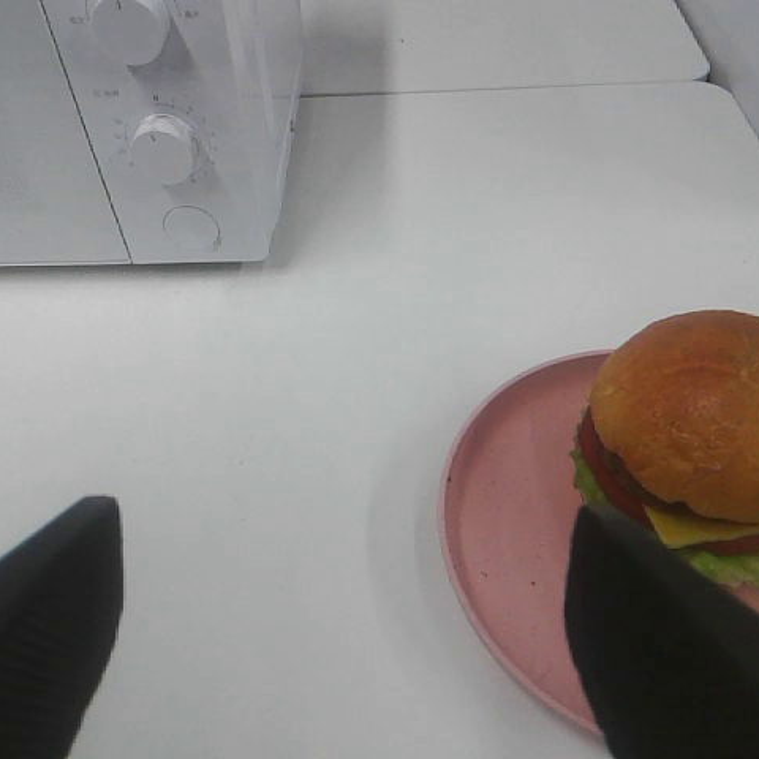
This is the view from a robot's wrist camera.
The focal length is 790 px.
- the pink plate at [508, 522] along-axis offset from the gripper tips (meters): 0.23
- the pink plate at [508, 522] lateral side relative to the gripper: right
